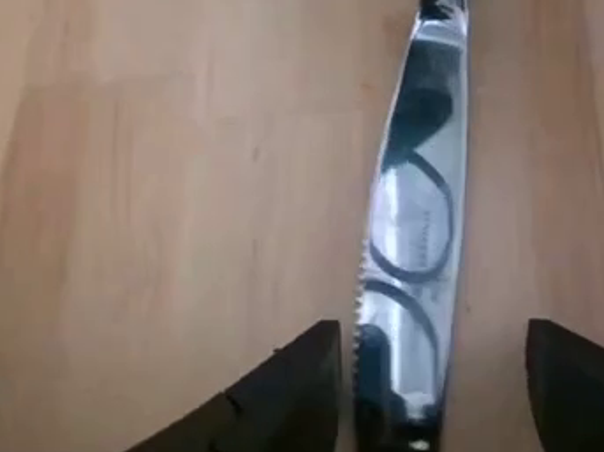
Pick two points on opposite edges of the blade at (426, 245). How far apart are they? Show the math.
True size: about 1.9 cm
Opposite edges: (367, 239), (460, 249)
Apparent size = sqrt((460 - 367)^2 + (249 - 239)^2) = 94 px
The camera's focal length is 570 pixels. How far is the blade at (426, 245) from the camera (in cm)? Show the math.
Depth = focal length * true size / apparent size = 570 * 1.9 / 94 = 11.5 cm
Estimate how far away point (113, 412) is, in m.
0.12
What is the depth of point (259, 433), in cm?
6.5
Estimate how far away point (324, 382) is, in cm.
8.8
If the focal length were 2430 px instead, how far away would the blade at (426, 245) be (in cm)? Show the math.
Depth = focal length * true size / apparent size = 2430 * 1.9 / 94 = 49.1 cm
